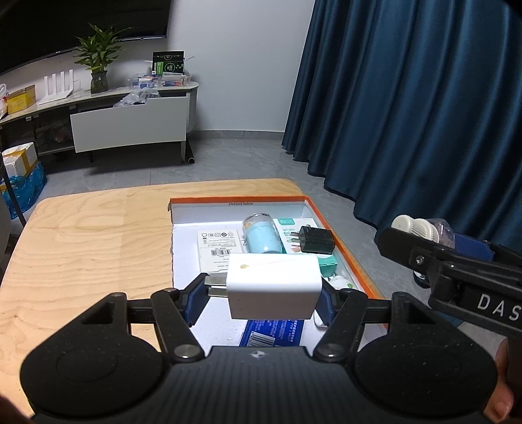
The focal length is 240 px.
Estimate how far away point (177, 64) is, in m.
0.934
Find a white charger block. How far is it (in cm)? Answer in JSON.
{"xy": [274, 285], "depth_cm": 10.9}
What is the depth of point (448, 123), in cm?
57.5
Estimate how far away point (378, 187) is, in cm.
91.4
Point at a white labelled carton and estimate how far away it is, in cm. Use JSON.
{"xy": [219, 246], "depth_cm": 27.2}
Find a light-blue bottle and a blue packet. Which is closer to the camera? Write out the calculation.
Light-blue bottle: pixel (263, 236), depth ~ 27.4 cm
Blue packet: pixel (274, 333), depth ~ 18.9 cm
Compare the depths: 18.9 < 27.4
Closer: blue packet
